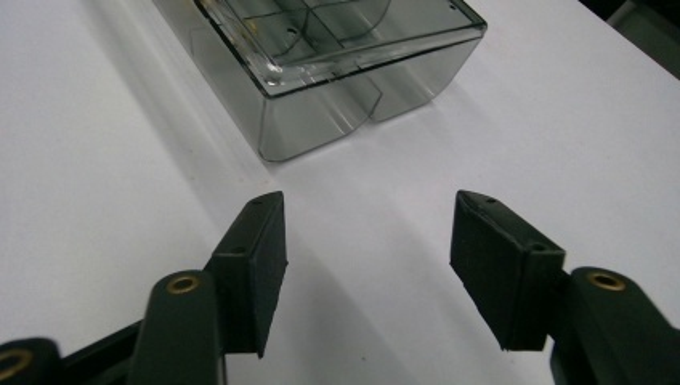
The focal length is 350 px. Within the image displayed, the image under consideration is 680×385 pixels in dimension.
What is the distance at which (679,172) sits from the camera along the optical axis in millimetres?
242

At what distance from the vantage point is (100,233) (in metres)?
0.121

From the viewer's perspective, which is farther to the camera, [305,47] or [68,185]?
[305,47]

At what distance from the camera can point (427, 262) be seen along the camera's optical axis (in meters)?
0.151

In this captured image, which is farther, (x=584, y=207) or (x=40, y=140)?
(x=584, y=207)

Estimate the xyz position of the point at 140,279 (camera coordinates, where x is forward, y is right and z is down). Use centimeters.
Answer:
(11.7, -6.7, 3.0)

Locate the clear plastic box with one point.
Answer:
[321,64]

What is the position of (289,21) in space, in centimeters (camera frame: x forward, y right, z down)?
(17.3, -2.5, -8.5)

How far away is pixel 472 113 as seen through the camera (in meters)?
0.212

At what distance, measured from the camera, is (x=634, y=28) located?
4.309 feet

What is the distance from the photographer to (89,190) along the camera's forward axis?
0.418ft

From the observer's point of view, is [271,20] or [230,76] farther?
[271,20]

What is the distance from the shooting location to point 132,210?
128 millimetres

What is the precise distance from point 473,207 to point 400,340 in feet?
0.221

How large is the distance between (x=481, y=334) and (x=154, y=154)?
0.498 ft

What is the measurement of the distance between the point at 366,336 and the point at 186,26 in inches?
5.76

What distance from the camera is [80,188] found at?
127 mm

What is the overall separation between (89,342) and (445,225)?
0.142 m
